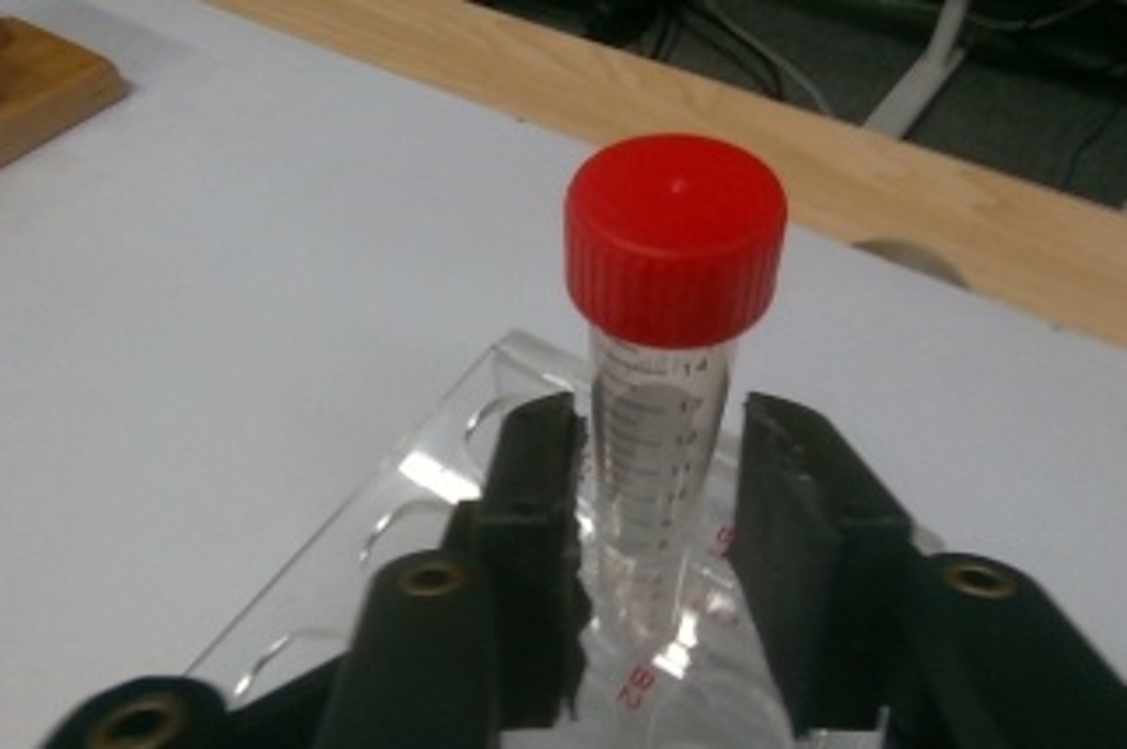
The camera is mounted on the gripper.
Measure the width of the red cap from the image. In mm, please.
16 millimetres

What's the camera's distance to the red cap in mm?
57 millimetres

